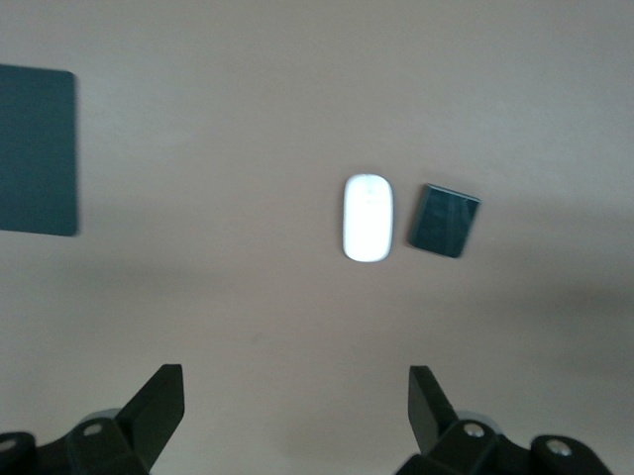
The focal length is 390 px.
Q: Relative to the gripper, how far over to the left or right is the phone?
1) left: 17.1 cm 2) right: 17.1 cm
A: 2
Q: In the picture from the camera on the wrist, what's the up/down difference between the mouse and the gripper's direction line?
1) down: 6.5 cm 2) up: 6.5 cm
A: 2
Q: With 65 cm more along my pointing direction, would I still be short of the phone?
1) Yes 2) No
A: 2
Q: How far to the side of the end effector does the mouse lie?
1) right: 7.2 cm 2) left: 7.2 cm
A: 1
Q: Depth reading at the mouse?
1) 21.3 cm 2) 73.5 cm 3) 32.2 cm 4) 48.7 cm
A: 4
